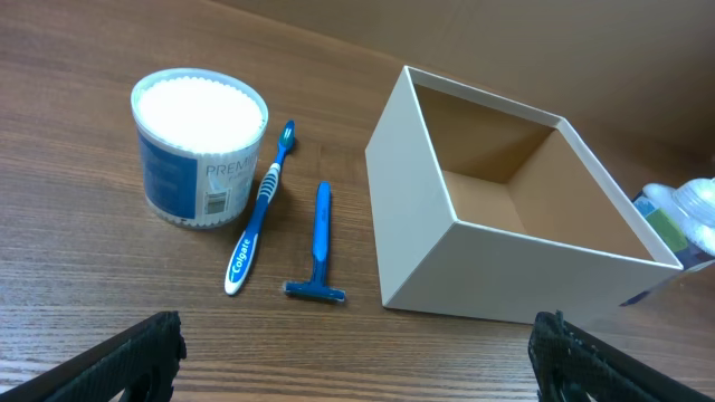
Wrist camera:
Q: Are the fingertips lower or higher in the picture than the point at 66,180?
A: Lower
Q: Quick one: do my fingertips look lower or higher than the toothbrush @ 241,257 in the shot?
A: Lower
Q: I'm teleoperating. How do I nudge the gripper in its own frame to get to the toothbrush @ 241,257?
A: 78 mm left, 69 mm down, 132 mm forward
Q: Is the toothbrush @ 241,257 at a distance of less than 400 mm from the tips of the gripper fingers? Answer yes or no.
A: Yes
